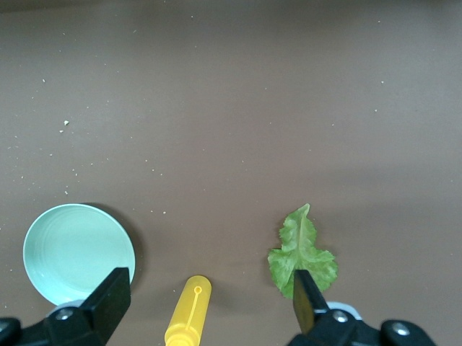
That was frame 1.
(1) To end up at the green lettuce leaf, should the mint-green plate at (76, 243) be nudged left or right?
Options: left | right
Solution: right
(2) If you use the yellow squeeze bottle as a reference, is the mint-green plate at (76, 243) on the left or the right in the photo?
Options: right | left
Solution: left
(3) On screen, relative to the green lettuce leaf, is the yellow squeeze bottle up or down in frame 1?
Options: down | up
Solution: down
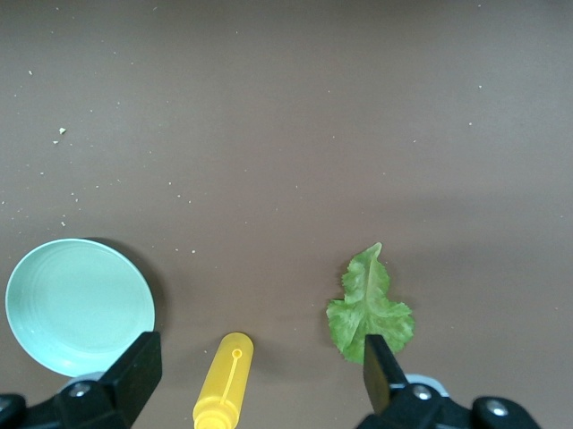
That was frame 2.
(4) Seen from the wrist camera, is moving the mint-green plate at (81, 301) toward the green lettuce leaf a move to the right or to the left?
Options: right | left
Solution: right
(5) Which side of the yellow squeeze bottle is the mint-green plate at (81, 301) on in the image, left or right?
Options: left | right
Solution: left
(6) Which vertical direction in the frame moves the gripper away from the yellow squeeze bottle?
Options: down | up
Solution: up
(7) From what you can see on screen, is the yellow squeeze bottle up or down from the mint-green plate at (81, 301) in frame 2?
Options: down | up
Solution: down
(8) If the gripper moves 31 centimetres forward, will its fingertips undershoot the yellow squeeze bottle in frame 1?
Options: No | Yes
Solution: No
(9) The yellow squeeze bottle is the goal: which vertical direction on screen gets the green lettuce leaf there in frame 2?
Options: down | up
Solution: down
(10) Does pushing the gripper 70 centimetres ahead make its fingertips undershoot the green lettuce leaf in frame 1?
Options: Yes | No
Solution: No
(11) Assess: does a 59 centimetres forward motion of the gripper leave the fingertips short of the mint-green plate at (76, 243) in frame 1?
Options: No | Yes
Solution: No
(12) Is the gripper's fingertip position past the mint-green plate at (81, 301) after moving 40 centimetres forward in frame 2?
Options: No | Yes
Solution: Yes
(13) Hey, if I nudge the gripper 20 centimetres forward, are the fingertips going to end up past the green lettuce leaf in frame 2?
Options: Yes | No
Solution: No
